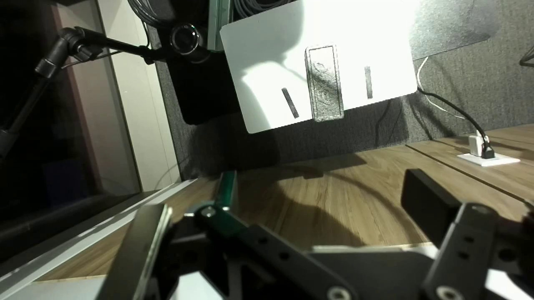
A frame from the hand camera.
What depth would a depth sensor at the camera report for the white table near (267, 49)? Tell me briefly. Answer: Around 54.6 centimetres.
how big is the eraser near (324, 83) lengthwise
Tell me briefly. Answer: Probably 12.2 centimetres.
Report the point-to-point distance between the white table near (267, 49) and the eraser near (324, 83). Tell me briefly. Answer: Straight line: 12.5 centimetres.
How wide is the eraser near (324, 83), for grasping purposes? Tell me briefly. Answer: It measures about 5.1 centimetres.
